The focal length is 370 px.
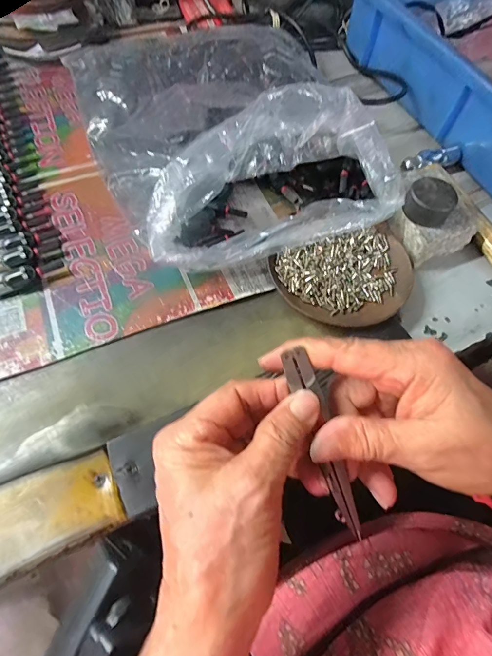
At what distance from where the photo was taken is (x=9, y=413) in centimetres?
24.4

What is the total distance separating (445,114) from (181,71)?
0.28 metres

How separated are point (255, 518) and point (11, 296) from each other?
9.85 inches

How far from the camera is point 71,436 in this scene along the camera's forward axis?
9.31 inches

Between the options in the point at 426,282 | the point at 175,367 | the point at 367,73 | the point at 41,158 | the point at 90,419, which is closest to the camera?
the point at 90,419

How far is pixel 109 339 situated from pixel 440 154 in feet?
1.19

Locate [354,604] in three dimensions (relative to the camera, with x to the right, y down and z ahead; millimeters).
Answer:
(79, 201, 271)

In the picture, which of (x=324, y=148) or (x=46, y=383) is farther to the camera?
(x=324, y=148)

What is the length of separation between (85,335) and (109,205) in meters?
0.13

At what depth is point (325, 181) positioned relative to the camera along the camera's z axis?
0.36 meters

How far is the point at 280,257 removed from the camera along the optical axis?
304 mm

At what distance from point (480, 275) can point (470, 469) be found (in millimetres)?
222

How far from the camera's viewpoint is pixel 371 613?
24.1 centimetres

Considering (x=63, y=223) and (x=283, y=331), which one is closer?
(x=283, y=331)

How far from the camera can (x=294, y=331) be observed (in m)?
0.28

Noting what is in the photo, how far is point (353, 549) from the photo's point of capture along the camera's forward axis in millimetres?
302

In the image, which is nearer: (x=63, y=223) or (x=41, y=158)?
(x=63, y=223)

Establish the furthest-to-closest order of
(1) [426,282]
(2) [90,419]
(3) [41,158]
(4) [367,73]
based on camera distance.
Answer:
1. (4) [367,73]
2. (3) [41,158]
3. (1) [426,282]
4. (2) [90,419]

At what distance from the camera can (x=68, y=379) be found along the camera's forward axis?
258 mm

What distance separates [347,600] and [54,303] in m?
0.31

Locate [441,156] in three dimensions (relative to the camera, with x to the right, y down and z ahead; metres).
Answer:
(0.197, -0.173, 0.376)

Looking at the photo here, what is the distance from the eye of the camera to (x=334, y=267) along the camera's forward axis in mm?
299

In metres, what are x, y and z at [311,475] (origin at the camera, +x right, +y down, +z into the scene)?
(0.033, 0.076, 0.191)
